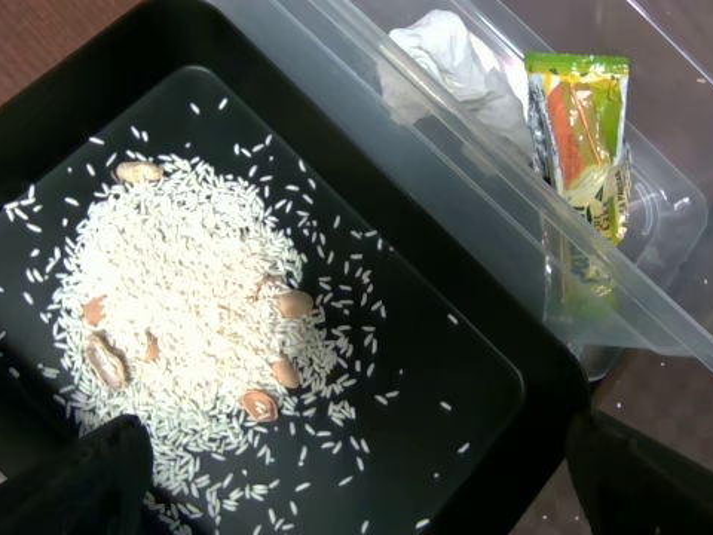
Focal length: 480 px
Measured from the fingertips, the black tub @ (489, 361) is seven inches away.
